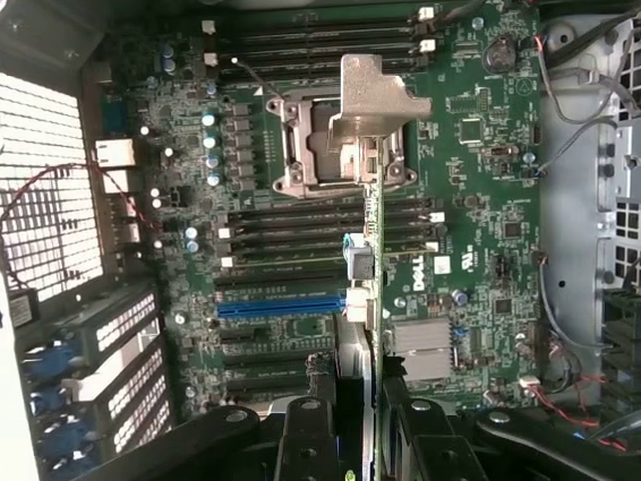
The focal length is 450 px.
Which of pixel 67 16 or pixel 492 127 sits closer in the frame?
pixel 67 16

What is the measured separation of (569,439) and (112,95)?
326 millimetres

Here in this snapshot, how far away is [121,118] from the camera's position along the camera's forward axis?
312 mm

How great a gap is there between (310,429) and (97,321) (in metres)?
0.187

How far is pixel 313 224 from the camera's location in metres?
0.322

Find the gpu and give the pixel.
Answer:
[367, 262]

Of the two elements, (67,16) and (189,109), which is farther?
(189,109)

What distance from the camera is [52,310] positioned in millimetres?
232

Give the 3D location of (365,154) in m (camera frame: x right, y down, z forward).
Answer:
(0.014, -0.027, 0.141)

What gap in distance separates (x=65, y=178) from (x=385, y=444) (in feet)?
0.759

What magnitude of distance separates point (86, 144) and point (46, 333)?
0.407 feet

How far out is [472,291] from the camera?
1.092ft

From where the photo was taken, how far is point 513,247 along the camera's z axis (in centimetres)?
32.8

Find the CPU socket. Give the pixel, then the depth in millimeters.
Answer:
[312, 149], 315 millimeters

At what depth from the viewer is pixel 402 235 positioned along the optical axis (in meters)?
0.322

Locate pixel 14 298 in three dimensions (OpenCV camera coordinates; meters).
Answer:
(-0.129, 0.024, 0.189)

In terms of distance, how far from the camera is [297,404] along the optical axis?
109 mm

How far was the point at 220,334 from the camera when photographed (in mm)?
333
